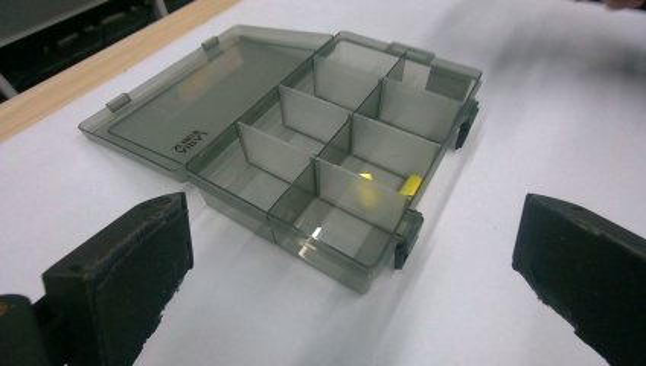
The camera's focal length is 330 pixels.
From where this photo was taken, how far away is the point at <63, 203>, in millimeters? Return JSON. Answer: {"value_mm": 234}
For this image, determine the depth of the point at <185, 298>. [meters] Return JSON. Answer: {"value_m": 0.194}
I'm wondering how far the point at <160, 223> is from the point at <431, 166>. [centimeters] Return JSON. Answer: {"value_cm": 16.4}
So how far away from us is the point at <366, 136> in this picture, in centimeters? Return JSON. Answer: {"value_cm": 23.6}
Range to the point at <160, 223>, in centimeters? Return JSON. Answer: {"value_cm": 7.2}
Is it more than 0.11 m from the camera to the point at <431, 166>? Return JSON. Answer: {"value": true}
